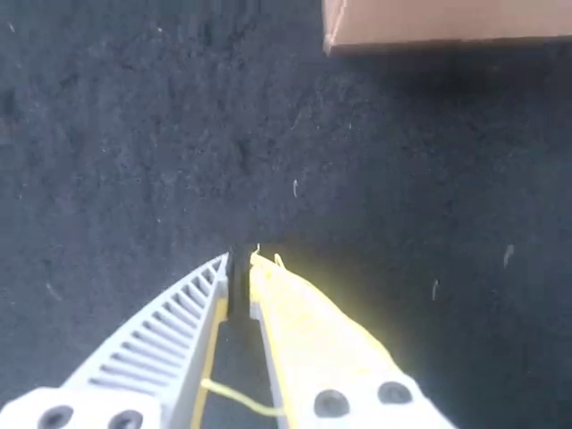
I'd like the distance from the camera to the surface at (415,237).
The surface at (415,237) sits 13.9 cm from the camera.
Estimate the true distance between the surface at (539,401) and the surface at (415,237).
The segment joining the surface at (539,401) and the surface at (415,237) has a length of 6.7 cm.
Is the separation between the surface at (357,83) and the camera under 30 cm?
yes
